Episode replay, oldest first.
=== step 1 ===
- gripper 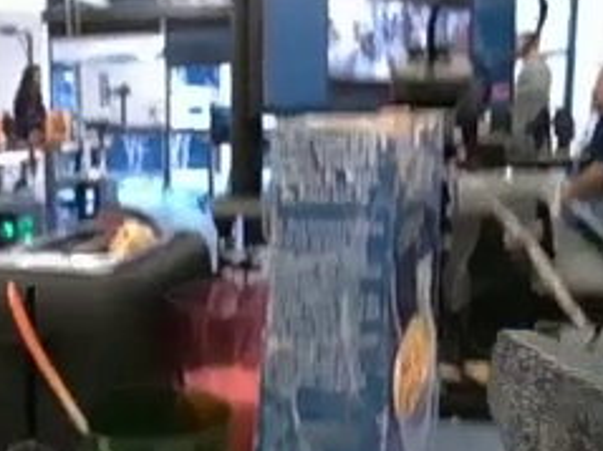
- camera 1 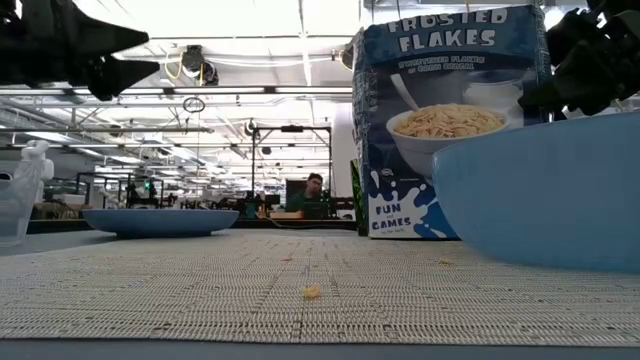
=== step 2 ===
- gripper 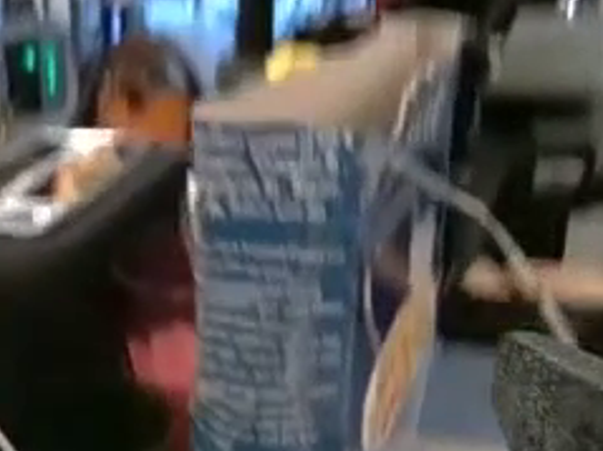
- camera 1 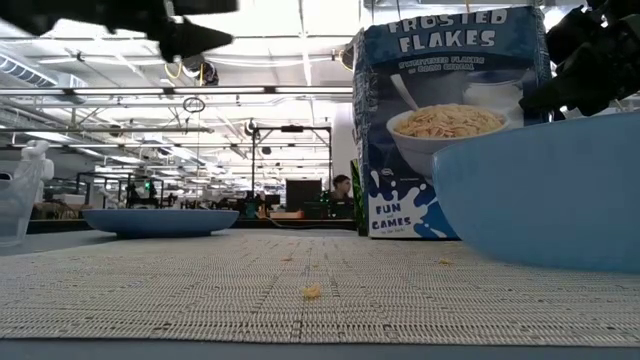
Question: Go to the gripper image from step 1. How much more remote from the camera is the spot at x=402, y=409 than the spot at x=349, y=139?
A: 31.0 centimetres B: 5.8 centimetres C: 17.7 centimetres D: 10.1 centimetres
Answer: B

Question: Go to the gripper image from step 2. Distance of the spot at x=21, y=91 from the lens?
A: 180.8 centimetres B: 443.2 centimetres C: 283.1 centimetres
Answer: B

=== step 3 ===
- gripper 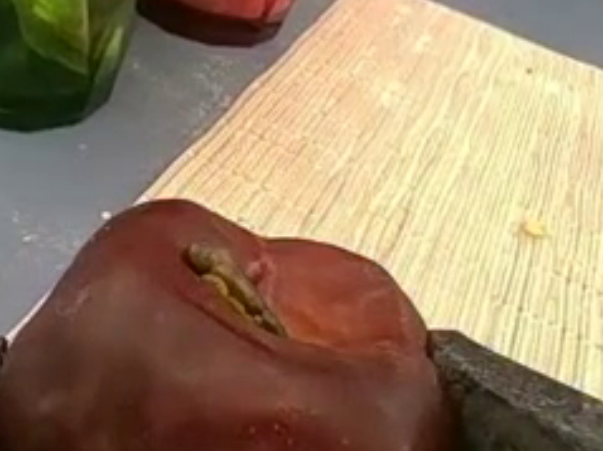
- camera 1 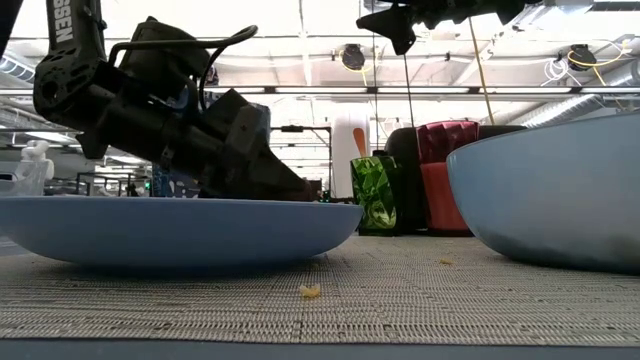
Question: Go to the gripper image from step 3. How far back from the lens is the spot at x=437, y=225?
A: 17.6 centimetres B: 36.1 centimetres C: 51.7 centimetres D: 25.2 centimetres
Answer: D

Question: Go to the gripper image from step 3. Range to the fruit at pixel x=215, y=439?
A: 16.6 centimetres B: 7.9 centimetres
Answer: B

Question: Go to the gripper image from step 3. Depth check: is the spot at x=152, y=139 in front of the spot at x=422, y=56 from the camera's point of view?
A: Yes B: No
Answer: A

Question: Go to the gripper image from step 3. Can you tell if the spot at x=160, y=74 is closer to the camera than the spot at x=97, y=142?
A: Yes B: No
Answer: B

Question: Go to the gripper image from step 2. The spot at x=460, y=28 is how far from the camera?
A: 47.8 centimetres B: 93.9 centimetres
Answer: A

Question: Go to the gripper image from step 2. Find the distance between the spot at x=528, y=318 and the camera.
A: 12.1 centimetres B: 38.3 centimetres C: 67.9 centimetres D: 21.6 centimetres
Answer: C

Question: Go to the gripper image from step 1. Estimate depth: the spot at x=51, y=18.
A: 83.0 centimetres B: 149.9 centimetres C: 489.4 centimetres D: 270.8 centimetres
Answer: C

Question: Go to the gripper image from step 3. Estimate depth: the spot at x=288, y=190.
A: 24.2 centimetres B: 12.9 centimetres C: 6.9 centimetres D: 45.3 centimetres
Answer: A

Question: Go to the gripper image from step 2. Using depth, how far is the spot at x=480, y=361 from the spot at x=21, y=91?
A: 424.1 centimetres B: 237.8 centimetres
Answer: A

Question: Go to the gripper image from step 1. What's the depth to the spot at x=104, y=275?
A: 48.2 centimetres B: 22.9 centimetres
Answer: A

